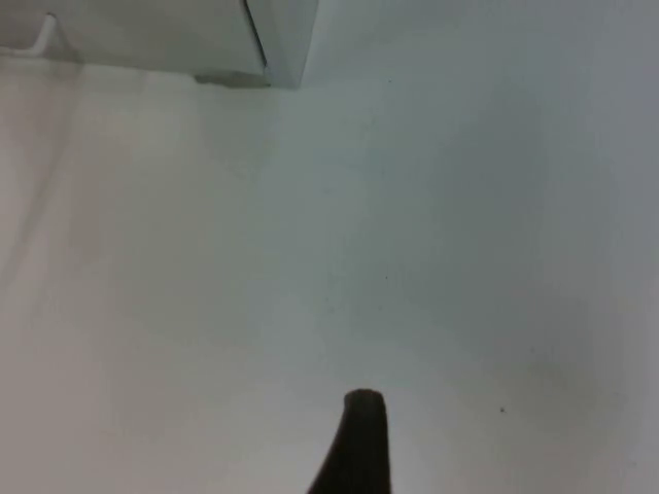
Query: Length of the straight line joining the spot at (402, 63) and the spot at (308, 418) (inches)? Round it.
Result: 9 inches
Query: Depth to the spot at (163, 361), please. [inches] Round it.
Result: 15 inches
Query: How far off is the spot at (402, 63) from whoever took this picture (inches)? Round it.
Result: 17 inches
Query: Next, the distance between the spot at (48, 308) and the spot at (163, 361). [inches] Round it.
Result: 3 inches
